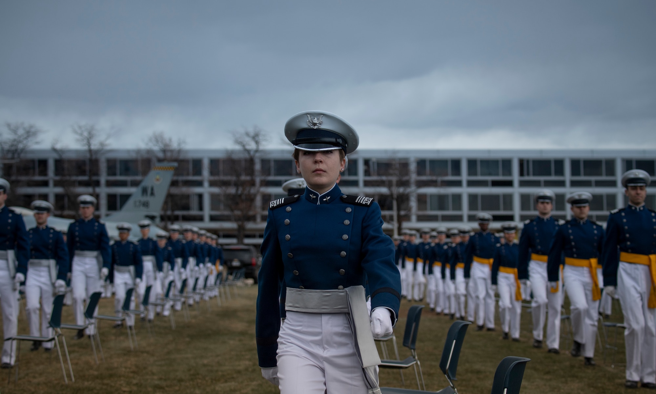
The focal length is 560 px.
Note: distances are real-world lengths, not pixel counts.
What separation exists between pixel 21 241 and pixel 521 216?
5141 cm

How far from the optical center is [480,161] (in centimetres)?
5441

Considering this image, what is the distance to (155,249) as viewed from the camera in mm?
15219

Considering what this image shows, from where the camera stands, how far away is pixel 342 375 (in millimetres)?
2924

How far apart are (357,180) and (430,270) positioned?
1444 inches

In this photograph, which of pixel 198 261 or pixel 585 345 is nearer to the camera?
pixel 585 345

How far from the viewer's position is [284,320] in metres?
3.24

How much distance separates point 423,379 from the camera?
6492 mm

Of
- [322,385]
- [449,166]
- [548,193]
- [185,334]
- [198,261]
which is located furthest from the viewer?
[449,166]

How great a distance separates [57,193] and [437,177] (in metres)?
35.2

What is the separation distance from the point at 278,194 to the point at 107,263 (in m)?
42.5

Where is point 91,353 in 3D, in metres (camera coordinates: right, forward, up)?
(-3.97, 9.43, -2.62)

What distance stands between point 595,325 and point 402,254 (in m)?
14.8

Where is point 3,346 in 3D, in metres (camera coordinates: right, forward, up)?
(-4.86, 8.41, -2.24)

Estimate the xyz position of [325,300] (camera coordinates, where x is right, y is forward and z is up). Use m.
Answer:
(-0.01, 3.01, -0.56)

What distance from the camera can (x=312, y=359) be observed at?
9.66 ft

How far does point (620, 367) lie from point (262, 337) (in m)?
6.90

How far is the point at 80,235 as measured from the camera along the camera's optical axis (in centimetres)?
1075

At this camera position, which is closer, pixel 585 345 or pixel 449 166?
pixel 585 345

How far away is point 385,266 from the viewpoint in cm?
292

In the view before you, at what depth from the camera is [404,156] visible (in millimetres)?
53531

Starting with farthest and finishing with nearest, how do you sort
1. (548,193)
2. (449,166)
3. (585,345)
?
(449,166), (548,193), (585,345)

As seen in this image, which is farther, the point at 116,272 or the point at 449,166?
the point at 449,166
